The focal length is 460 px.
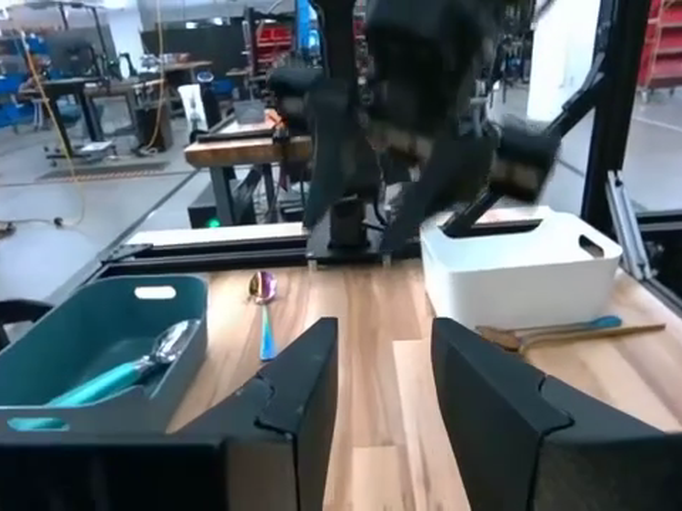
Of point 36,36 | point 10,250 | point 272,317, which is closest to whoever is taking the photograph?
point 272,317

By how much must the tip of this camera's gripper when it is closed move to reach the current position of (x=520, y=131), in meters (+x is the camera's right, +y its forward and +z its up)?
(0.086, 0.138, 0.087)

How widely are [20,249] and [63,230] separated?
0.329 m

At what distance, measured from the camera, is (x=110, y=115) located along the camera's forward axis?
5439 mm

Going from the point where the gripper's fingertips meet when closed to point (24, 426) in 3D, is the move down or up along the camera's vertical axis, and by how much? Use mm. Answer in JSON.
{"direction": "down", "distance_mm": 107}

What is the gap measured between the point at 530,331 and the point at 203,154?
1389mm

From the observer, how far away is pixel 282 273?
0.674 meters

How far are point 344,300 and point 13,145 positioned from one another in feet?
20.680

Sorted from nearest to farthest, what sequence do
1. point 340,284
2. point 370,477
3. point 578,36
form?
point 370,477
point 340,284
point 578,36

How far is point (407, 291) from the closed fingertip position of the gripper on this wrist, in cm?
49.5

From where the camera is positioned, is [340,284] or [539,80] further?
[539,80]

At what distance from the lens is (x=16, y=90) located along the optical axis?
4952 millimetres

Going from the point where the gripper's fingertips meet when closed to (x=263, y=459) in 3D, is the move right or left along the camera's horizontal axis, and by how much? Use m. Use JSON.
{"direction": "left", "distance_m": 0.019}

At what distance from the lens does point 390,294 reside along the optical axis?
1.947 feet

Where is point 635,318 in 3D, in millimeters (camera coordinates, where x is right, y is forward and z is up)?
(326, 500, -70)

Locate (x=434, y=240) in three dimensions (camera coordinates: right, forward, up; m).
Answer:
(0.120, 0.592, 0.019)

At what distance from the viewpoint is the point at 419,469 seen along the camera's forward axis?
1.143ft

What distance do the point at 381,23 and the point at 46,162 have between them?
6.040m

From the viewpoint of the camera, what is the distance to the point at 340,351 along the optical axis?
49.4 cm

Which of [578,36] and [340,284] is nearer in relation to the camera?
[340,284]

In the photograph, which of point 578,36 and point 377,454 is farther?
point 578,36

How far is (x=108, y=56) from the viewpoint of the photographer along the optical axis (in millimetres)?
4858

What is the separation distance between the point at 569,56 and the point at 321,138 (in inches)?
169.44

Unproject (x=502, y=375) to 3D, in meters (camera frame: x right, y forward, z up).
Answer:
(0.026, 0.074, -0.020)

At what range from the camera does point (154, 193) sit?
4.164 metres

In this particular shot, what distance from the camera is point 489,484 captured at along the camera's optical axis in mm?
75

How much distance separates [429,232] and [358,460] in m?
0.320
